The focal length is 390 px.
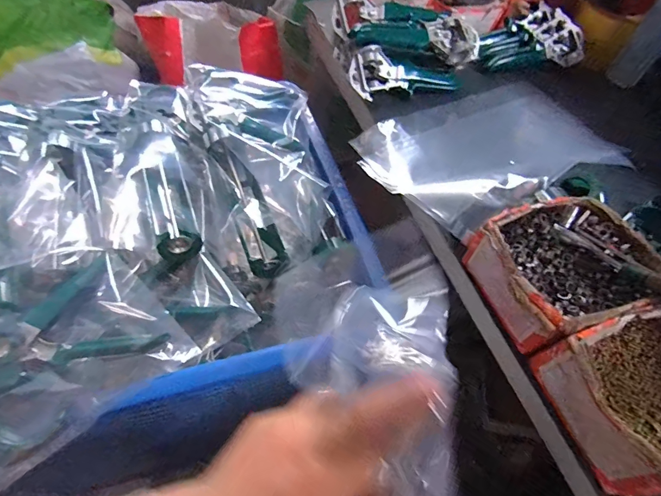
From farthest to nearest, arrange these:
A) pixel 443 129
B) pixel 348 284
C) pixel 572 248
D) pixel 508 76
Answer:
pixel 508 76, pixel 443 129, pixel 348 284, pixel 572 248

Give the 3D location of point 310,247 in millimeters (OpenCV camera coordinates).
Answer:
(-30, 0, 576)

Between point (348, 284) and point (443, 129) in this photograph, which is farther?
point (443, 129)

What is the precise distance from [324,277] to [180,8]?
77.4 cm

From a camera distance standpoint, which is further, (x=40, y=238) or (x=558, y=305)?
(x=40, y=238)

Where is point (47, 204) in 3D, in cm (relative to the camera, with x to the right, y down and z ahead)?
(-36.2, -5.6, 49.7)

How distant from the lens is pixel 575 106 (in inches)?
25.69

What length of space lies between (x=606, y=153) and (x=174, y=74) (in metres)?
0.844

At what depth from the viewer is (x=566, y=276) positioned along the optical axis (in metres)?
0.416

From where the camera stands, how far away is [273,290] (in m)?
0.567

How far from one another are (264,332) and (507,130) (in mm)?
495

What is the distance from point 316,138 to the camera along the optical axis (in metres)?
0.693

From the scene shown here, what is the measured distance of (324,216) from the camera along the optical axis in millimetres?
568

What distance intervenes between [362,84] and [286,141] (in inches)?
6.05

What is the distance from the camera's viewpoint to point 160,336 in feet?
1.509

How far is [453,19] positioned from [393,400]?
0.641 m

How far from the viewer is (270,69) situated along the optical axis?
846 mm

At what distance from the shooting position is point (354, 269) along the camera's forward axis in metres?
0.567

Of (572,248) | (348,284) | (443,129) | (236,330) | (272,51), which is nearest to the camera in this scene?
(572,248)

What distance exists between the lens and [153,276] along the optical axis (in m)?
0.513

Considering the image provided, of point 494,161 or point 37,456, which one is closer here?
point 37,456

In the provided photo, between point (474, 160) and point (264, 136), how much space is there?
13.28 inches

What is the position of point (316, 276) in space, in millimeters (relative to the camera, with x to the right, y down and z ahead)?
(-21, 41, 572)
